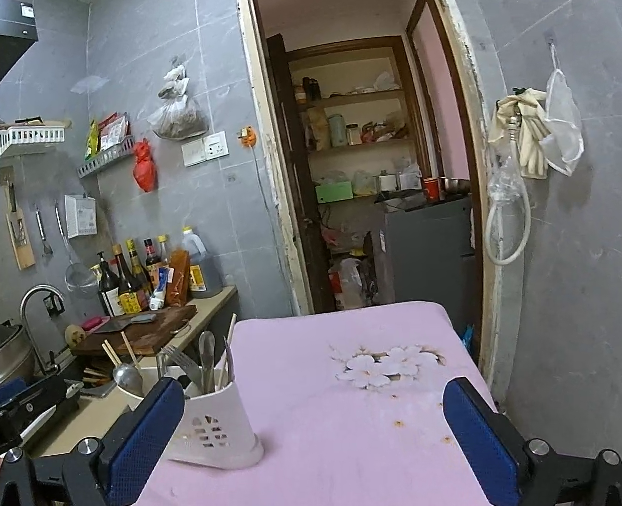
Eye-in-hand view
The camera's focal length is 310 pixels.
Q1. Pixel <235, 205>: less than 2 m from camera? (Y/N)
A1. Y

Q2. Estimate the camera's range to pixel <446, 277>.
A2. 1.375 m

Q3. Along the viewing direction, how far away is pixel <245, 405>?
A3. 0.454 m

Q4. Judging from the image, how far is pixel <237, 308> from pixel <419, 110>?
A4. 1.813 m

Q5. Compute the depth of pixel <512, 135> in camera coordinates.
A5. 0.708 m

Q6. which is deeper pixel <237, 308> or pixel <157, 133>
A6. pixel <237, 308>

